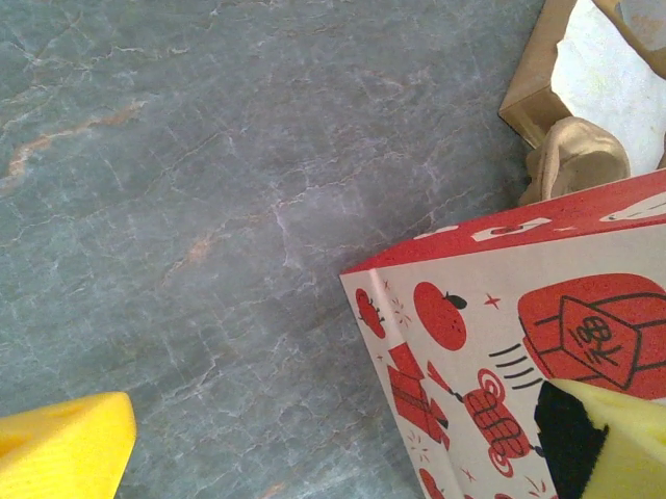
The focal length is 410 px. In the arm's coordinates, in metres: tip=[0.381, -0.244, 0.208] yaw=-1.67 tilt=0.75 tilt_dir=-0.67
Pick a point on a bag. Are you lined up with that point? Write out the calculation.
Bag: pixel (486, 307)
Where the gripper would land if it went straight down: (203, 347)
Offset right in the image ≈ 0.097 m
Offset up in the image ≈ 0.022 m
Image right, in the arm's axes = (cos(yaw), sin(yaw)) = (cos(-1.67), sin(-1.67)) = (-0.099, -0.995)
Image up, in the arm's axes = (-sin(yaw), cos(yaw)) = (0.995, -0.099)
Move = offset right × image right + offset up × image up = 0.097 × (-0.099, -0.995) + 0.022 × (0.995, -0.099) = (0.012, -0.099) m
Goal = tip + move = (0.381, -0.244) + (0.012, -0.099) = (0.393, -0.343) m
Distance to move = √(0.012² + (-0.099)²) = 0.100 m
Lined up (within 0.02 m)? 0.100 ≥ 0.02, so no
